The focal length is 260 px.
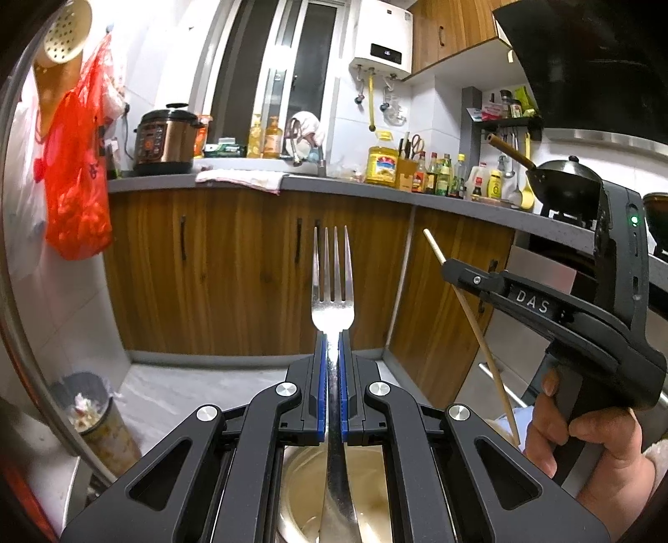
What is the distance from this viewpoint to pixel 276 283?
0.90 m

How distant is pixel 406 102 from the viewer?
4.192 ft

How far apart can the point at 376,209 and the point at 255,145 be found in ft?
2.60

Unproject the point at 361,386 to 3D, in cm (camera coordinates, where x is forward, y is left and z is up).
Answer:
(8.2, -0.9, -3.8)

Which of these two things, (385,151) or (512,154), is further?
(385,151)

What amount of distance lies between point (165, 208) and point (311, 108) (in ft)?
3.69

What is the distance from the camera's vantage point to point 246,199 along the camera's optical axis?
30.49 inches

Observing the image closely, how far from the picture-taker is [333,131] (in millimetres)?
1282

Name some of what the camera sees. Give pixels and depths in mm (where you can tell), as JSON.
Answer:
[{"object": "rice cooker", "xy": [167, 140], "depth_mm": 699}, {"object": "steel fork", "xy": [333, 317], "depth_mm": 139}, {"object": "red bag", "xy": [77, 184]}, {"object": "metal bowl", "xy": [305, 493]}, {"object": "chopstick", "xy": [483, 347]}, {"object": "wok", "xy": [568, 184]}]

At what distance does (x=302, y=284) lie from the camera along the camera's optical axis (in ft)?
3.06

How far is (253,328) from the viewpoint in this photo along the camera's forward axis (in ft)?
3.10

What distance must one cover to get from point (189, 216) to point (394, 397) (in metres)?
0.86

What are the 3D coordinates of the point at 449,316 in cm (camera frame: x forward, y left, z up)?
(75.3, -36.2, -12.7)

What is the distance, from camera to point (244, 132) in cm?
126.0

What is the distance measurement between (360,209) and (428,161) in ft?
1.83

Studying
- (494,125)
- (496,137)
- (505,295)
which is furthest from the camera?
(494,125)

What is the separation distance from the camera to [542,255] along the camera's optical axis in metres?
0.47

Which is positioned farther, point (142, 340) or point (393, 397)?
point (142, 340)
